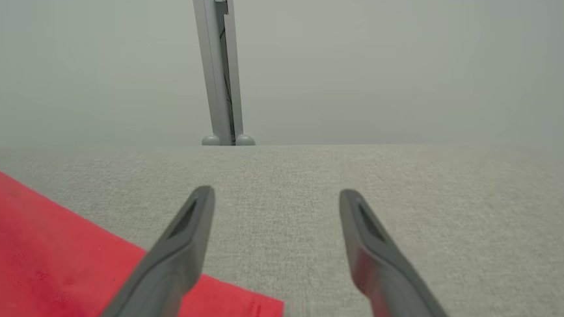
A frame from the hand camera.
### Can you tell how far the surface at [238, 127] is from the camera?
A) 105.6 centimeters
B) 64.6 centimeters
B

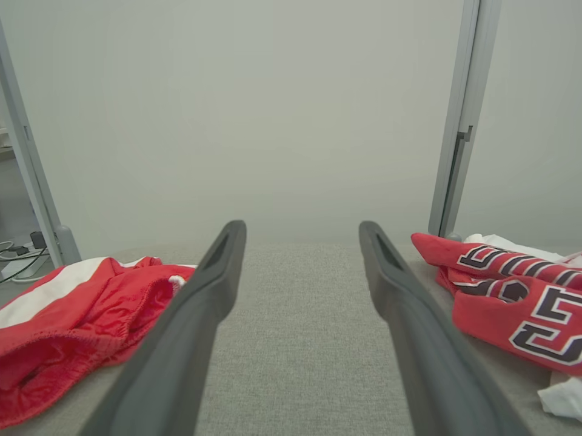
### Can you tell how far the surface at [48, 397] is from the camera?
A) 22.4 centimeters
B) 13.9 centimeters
A

